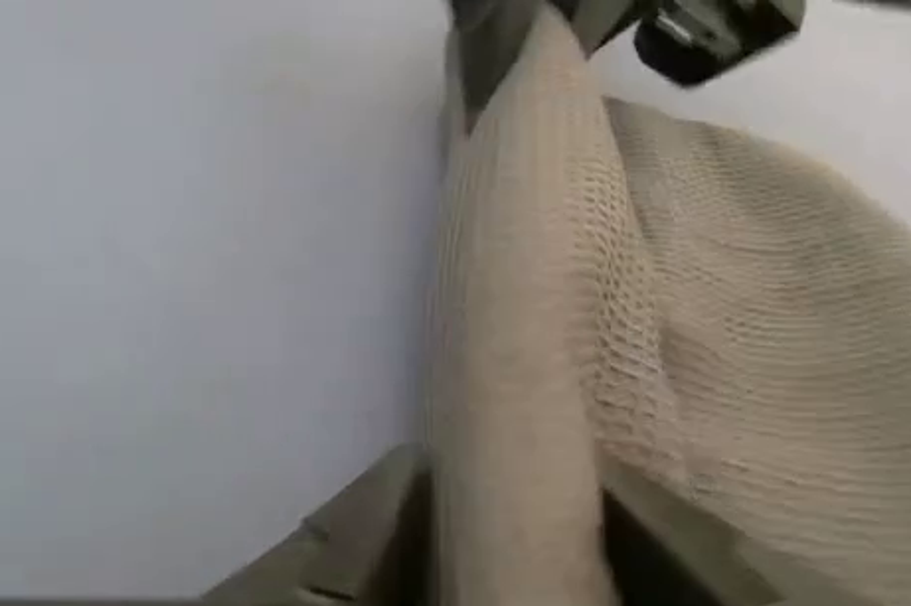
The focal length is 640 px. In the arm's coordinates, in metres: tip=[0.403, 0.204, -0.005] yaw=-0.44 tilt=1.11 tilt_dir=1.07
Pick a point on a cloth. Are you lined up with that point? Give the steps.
Cloth: pixel (706, 332)
Where the gripper would land if lowered vertically: (501, 467)
Gap right in the image ≈ 0.058 m
Gap up in the image ≈ 0.051 m
Image right, in the arm's axes = (cos(yaw), sin(yaw)) = (cos(-0.44), sin(-0.44)) = (0.905, -0.426)
Image up, in the arm's axes = (-sin(yaw), cos(yaw)) = (0.426, 0.905)
Move = gap right · image right + gap up · image up = 0.058 · (0.905, -0.426) + 0.051 · (0.426, 0.905) = (0.074, 0.021) m
New position = tip + move = (0.403, 0.204) + (0.074, 0.021) = (0.477, 0.225) m
Length of the move = √(0.074² + 0.021²) = 0.077 m
Lined up (within 0.02 m)? 0.077 ≥ 0.02, so no
